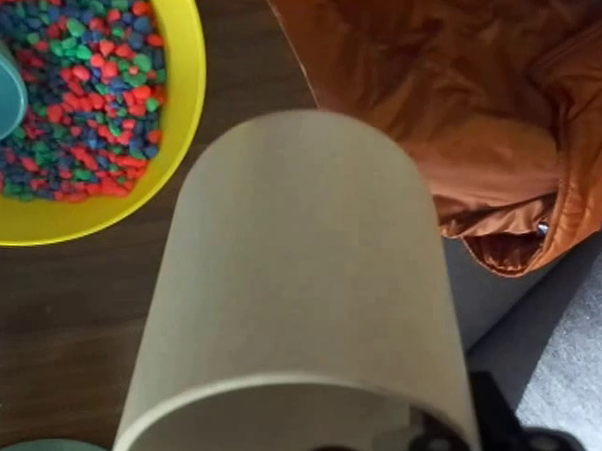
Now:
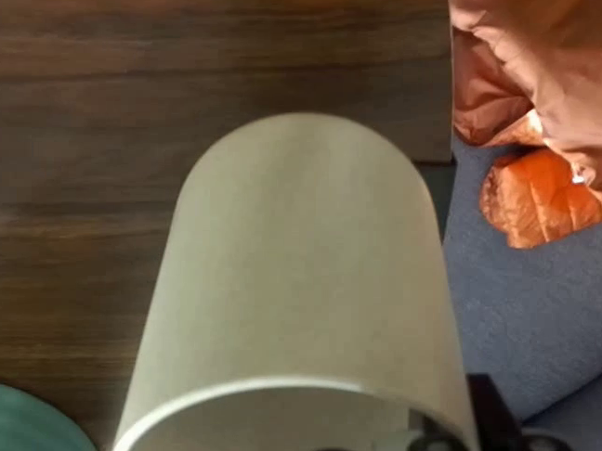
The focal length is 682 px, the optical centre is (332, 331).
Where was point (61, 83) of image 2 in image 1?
[121, 248]
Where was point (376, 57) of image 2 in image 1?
hidden
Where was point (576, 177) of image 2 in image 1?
hidden
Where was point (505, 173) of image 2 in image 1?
hidden
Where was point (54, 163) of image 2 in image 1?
[113, 293]
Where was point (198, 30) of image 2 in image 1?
hidden
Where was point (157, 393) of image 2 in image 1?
moved
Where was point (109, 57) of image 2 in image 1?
[150, 231]
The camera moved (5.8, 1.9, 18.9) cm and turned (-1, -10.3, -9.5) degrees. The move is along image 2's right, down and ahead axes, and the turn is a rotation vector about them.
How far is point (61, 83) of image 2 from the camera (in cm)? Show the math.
Same point in image 1: (121, 248)
Lens distortion: small
Without the rotation = (121, 248) rotated by (1, 10.3, 9.5) degrees = (265, 216)
Parallax in x = 265 - 61 = 204 px
Pixels from centre = 265 - 332 = -67 px
Depth = (focal length · move right - pixels from centre · move ahead) / parallax = (682 · 5.8 - (-67) · 18.9) / 204 = (3955.6 - (-1266.3)) / 204 = 5221.9 / 204 = 25.6 cm
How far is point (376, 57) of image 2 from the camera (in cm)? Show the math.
Same point in image 1: hidden, so can't triangulate
Depth ≈ 25.1 cm
